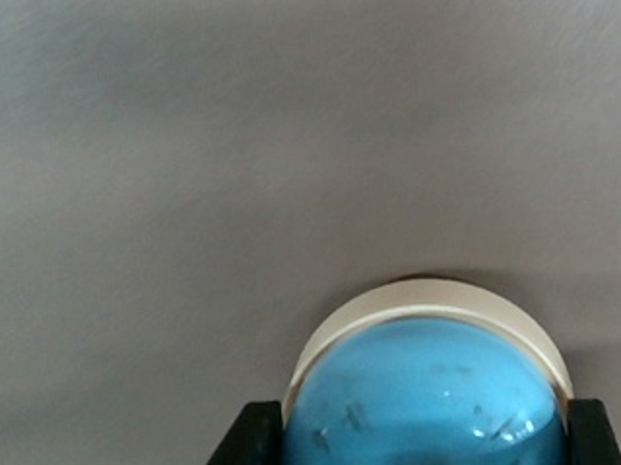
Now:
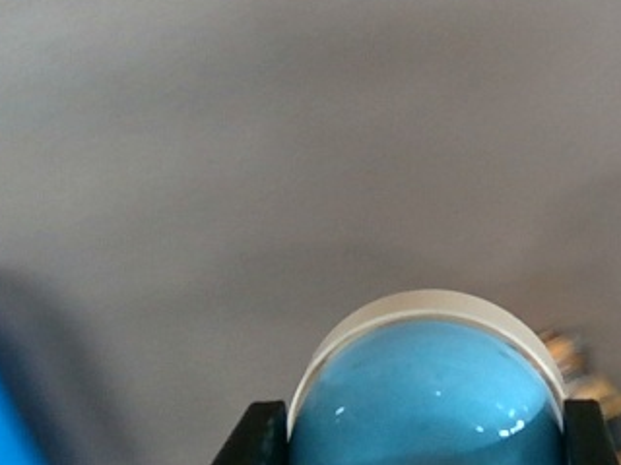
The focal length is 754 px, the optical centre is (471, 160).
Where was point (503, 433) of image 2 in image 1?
moved
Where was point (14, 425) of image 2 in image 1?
out of view
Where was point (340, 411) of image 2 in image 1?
moved
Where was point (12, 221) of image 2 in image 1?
out of view
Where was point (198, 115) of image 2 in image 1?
out of view
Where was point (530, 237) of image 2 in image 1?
out of view
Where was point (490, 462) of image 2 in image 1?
moved
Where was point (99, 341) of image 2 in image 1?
out of view
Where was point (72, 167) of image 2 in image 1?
out of view
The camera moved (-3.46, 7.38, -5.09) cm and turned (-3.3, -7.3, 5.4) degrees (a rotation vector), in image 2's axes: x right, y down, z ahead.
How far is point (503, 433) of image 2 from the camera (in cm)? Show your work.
Match in image 1: it moved, so can't triangulate
Depth: about 14.0 cm
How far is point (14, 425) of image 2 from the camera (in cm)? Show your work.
Match in image 1: out of view, so can't triangulate
Depth: about 26.8 cm
